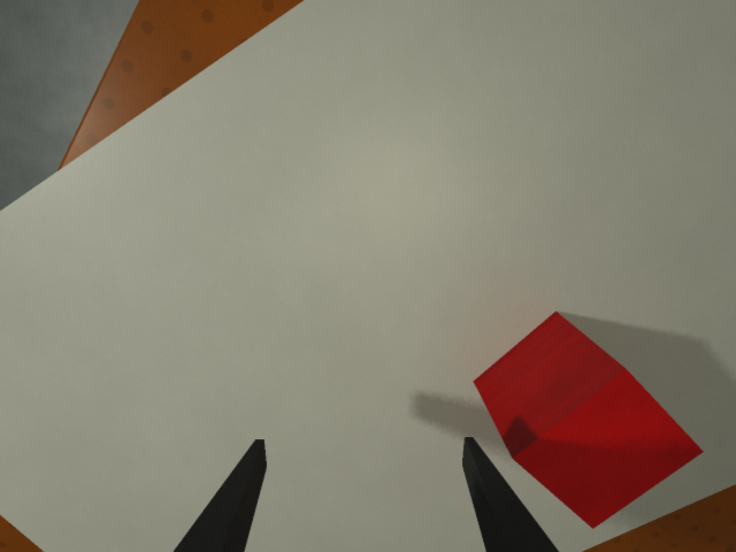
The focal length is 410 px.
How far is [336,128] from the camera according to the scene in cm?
17.2

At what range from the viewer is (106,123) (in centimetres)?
16.9

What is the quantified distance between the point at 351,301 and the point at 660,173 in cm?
15.3

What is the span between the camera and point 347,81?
167mm

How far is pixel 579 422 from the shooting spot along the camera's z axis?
0.156m

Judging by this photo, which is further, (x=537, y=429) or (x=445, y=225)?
(x=445, y=225)

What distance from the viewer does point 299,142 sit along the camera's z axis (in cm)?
17.3

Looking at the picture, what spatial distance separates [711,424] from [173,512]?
1.014 ft

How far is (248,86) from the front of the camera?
166mm

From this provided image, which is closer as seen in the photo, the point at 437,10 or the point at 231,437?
the point at 437,10

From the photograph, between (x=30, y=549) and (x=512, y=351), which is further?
(x=30, y=549)

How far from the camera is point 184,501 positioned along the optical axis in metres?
0.231

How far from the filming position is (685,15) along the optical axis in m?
0.164

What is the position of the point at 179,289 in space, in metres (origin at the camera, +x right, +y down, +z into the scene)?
(-0.089, 0.006, 0.192)

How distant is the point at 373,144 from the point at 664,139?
0.420 ft

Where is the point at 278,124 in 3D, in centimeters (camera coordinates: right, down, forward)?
(-3.8, -6.4, 17.1)

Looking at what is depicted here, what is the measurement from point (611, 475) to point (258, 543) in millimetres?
198
